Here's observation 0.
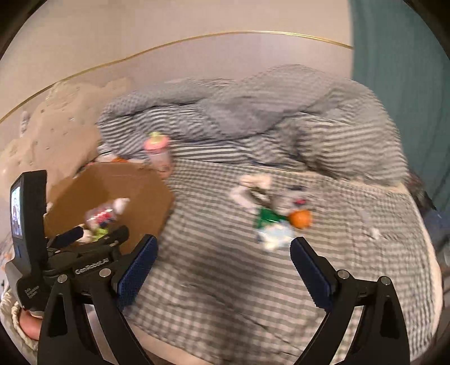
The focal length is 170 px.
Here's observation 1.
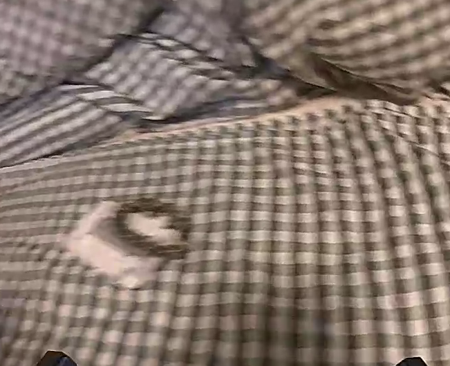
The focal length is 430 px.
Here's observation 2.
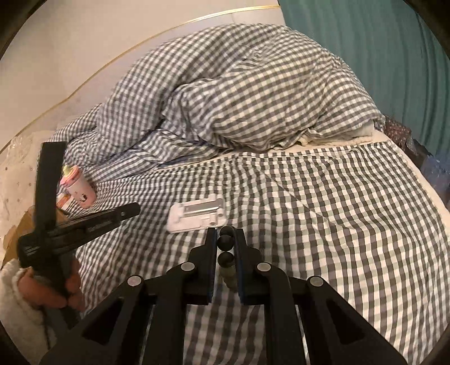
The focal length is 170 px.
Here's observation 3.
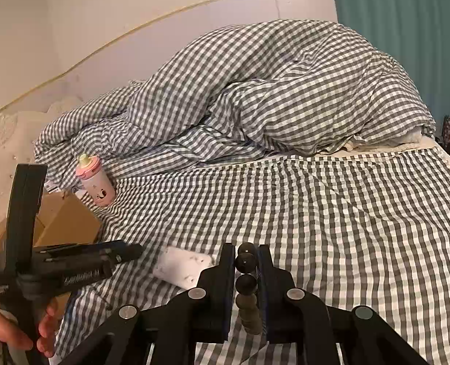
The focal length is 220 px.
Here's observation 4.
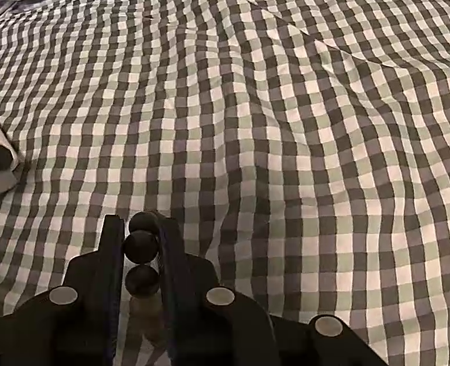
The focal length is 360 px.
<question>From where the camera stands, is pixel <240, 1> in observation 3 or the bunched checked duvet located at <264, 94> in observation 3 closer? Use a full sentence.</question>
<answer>Comparing pixel <240, 1> in observation 3 and the bunched checked duvet located at <264, 94> in observation 3, the smaller distance from the camera belongs to the bunched checked duvet located at <264, 94> in observation 3.</answer>
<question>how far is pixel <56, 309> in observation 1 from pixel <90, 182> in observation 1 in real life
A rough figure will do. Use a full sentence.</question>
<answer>Taking depth into account, pixel <90, 182> in observation 1 and pixel <56, 309> in observation 1 are 16 centimeters apart.</answer>
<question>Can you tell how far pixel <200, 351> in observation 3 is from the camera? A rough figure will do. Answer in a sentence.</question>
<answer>The distance between the camera and pixel <200, 351> in observation 3 comes out to 23 centimeters.</answer>
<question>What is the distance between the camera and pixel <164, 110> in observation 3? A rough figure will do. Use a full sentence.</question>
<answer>Along the camera's viewing axis, pixel <164, 110> in observation 3 is 54 centimeters out.</answer>
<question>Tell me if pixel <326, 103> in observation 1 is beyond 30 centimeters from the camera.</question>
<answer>Yes</answer>
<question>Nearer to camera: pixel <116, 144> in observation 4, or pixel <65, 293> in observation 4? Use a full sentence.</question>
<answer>Of pixel <116, 144> in observation 4 and pixel <65, 293> in observation 4, the lower depth value goes to pixel <65, 293> in observation 4.</answer>
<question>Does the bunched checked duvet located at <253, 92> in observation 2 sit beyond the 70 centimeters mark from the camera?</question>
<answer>No</answer>
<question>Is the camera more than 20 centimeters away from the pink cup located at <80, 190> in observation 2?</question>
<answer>Yes</answer>
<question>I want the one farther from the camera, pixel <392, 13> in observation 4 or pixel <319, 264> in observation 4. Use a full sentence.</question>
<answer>Measured from the camera, the farther of pixel <392, 13> in observation 4 and pixel <319, 264> in observation 4 is pixel <392, 13> in observation 4.</answer>
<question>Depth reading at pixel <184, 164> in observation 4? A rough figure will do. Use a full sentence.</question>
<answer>The image puts pixel <184, 164> in observation 4 at a depth of 23 centimeters.</answer>
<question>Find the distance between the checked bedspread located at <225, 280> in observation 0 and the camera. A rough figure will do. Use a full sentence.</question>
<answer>From the lens, the checked bedspread located at <225, 280> in observation 0 is about 31 centimeters away.</answer>
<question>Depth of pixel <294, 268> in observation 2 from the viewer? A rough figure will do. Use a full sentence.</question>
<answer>From where the picture was taken, pixel <294, 268> in observation 2 is about 19 centimeters away.</answer>
